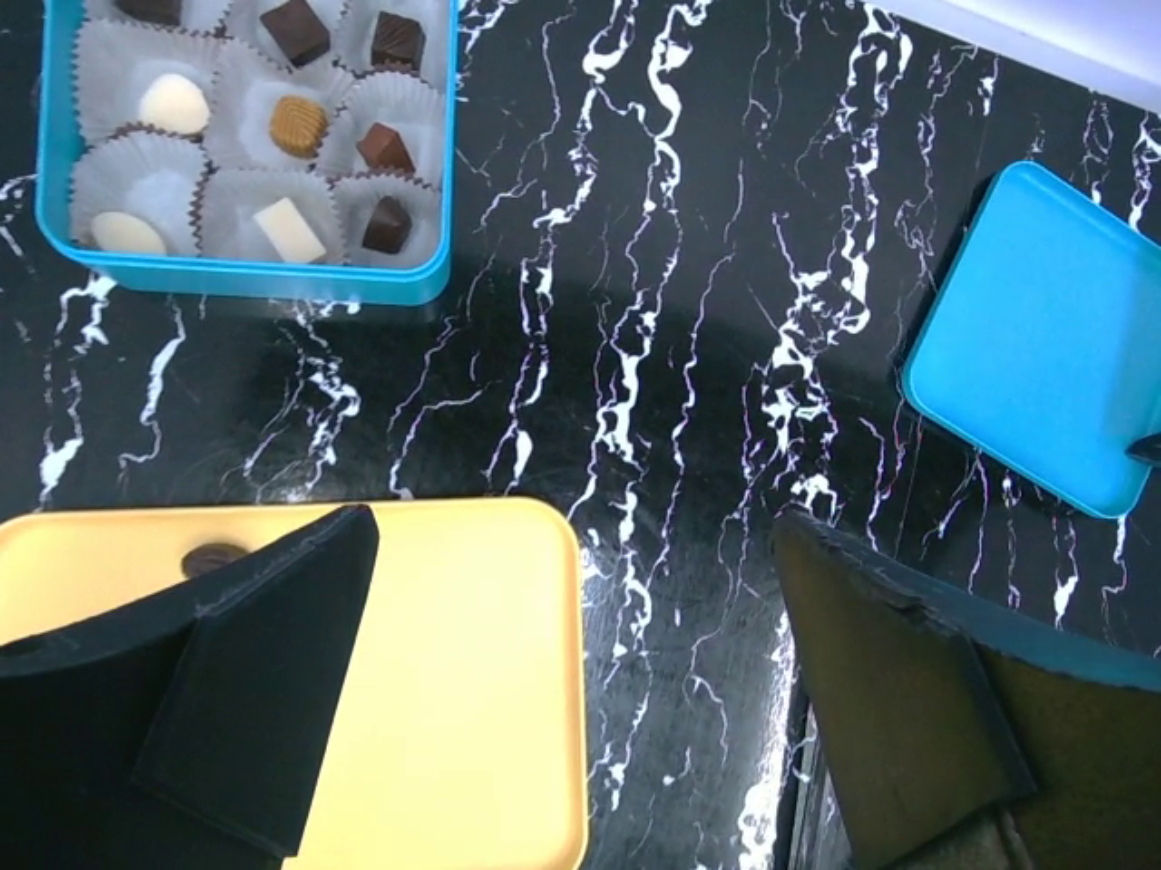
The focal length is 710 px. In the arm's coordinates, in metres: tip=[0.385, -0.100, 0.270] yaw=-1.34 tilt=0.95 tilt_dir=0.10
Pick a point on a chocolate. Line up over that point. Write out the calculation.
Chocolate: pixel (292, 124)
Going straight down, the gripper lands at: (495, 508)
Error right in the image ≈ -0.111 m
Error up in the image ≈ 0.201 m
Image right, in the arm's axes = (cos(yaw), sin(yaw)) = (cos(-1.34), sin(-1.34)) = (0.229, -0.973)
Image up, in the arm's axes = (-sin(yaw), cos(yaw)) = (0.973, 0.229)
Move = error right × image right + error up × image up = -0.111 × (0.229, -0.973) + 0.201 × (0.973, 0.229) = (0.170, 0.154) m
New position = tip + move = (0.385, -0.100) + (0.170, 0.154) = (0.555, 0.054) m
Distance to move = √(0.170² + 0.154²) = 0.229 m
Already lined up (within 0.02 m)? 0.229 ≥ 0.02, so no
